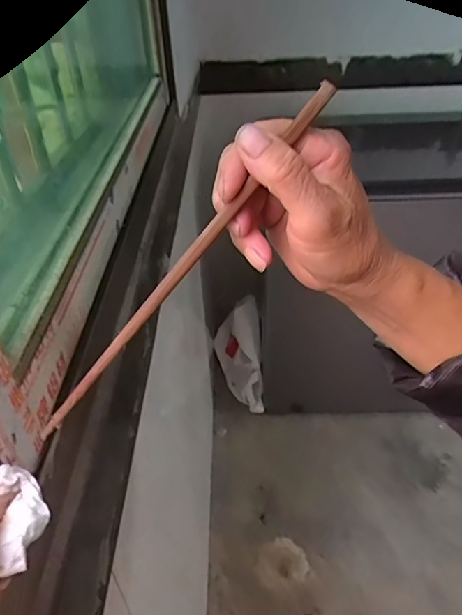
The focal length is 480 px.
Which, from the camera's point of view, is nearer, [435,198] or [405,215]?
[435,198]

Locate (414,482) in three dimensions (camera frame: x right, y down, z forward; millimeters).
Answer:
(515, 491, 1332)

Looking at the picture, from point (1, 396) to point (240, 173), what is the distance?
170mm

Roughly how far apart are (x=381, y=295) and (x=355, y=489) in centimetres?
124.6

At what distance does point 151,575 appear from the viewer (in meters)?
1.083

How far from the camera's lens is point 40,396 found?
0.301 meters

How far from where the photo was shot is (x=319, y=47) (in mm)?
1429

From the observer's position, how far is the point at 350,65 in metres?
1.341

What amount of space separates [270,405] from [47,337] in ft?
4.111

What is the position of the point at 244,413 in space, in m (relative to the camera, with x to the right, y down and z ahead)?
(0.044, 0.342, 1.527)

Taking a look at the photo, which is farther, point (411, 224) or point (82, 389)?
point (411, 224)

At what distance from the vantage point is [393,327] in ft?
0.957

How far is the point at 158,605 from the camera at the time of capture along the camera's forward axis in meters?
1.055

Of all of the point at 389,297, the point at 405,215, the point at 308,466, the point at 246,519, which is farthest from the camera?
the point at 308,466

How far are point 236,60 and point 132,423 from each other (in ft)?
4.084

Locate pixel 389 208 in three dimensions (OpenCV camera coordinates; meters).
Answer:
(0.370, -0.231, 1.115)

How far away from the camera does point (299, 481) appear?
4.510 ft

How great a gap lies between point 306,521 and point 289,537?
0.215 ft

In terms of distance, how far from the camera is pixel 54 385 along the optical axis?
0.326 m

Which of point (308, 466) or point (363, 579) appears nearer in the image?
point (363, 579)

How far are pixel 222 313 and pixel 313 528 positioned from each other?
83.2 centimetres

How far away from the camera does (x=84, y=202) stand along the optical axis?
46.3cm

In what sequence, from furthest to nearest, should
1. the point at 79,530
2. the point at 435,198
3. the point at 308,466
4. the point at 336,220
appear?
the point at 308,466 > the point at 435,198 > the point at 79,530 > the point at 336,220
